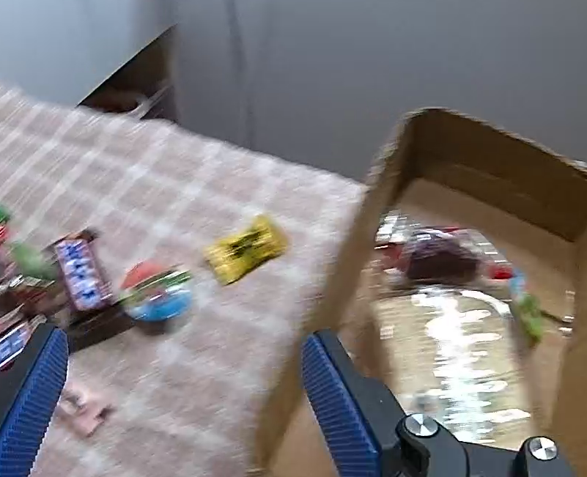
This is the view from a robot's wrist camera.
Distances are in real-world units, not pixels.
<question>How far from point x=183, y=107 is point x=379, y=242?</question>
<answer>Approximately 69.4 cm.</answer>
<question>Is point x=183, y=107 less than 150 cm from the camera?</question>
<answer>Yes.</answer>
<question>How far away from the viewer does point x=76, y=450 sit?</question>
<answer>Estimated at 20.1 cm.</answer>
